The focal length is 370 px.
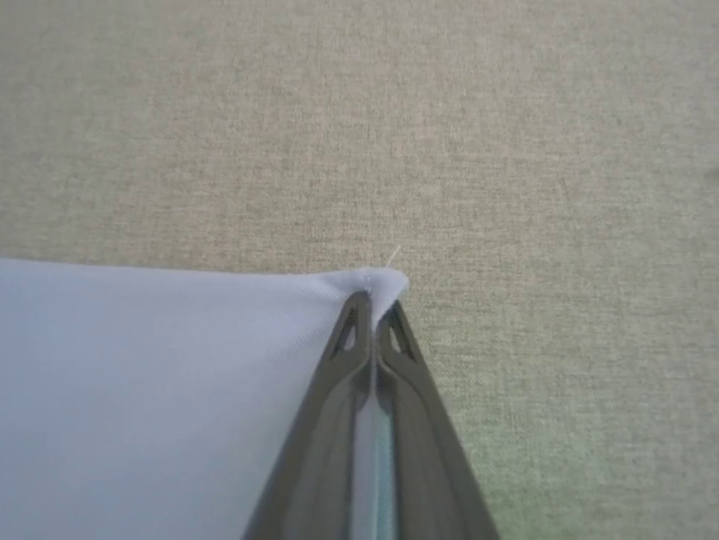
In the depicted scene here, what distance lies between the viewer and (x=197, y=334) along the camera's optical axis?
0.112 m

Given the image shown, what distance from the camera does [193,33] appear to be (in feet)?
0.524

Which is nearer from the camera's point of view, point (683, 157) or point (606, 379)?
point (606, 379)

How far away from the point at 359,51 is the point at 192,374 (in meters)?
0.140

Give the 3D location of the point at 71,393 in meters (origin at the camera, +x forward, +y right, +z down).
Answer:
(0.107, -0.085, 0.037)

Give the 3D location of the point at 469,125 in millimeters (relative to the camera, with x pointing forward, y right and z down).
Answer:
(141, 42, -55)

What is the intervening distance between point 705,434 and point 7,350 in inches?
8.44

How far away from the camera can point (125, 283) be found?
4.62 inches

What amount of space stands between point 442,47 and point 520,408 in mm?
143

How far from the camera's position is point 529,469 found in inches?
4.07

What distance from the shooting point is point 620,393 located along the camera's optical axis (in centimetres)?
10.9

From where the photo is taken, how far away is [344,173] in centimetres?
13.4

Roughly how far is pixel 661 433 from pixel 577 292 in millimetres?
46

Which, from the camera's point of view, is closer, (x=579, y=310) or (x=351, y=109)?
(x=579, y=310)

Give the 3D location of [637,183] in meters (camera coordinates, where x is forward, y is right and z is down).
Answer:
(0.133, 0.101, -0.031)

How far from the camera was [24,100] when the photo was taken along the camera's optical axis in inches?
5.82

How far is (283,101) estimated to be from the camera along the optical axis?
0.145 meters

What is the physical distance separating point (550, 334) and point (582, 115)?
89 millimetres

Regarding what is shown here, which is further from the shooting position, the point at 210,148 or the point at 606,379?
the point at 210,148

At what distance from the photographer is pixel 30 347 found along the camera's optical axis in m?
0.111

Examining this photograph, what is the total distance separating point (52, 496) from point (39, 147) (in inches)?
4.90
